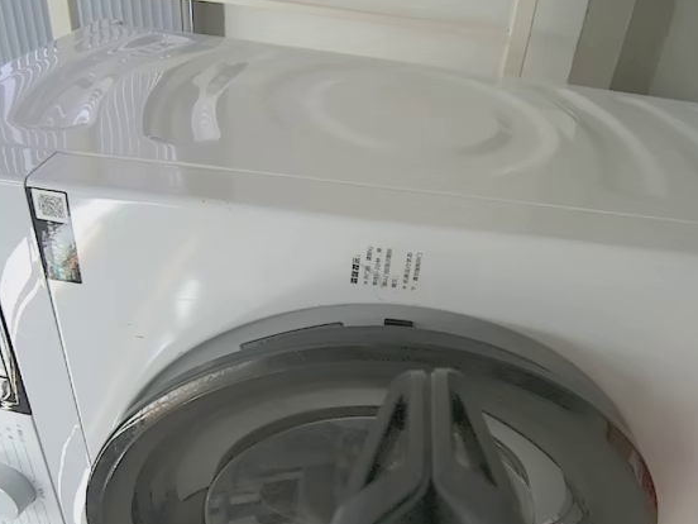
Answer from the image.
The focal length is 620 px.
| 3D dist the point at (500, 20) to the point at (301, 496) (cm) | 110.9 |
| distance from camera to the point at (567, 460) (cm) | 44.1 |
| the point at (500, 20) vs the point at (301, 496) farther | point at (500, 20) |
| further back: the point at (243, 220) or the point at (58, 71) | point at (58, 71) |
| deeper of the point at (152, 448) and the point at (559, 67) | point at (559, 67) |
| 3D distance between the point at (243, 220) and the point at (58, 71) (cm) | 31.9 |
